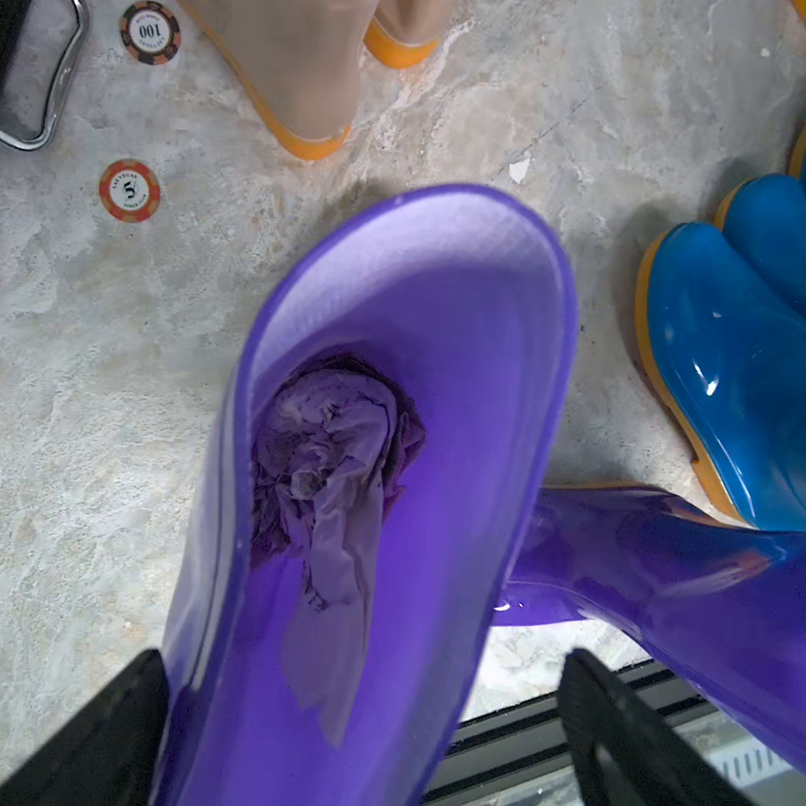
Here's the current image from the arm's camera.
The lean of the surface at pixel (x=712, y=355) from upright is 50 degrees.
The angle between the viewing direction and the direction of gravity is 13 degrees.
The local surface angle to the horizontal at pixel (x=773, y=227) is 27 degrees.
